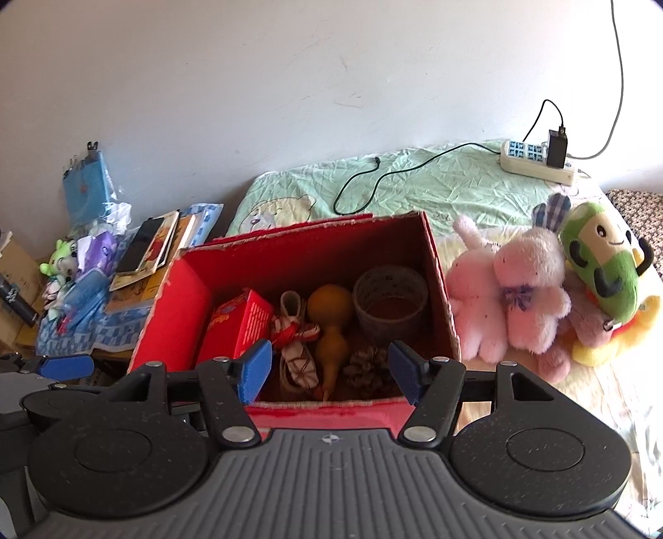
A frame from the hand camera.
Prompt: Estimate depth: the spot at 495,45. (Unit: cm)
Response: About 43.5 cm

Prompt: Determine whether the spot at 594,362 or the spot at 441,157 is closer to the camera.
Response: The spot at 594,362

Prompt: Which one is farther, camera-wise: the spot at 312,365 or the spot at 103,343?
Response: The spot at 103,343

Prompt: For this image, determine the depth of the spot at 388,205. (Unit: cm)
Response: About 51.0 cm

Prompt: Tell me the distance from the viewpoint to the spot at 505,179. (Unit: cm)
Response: About 49.7 cm

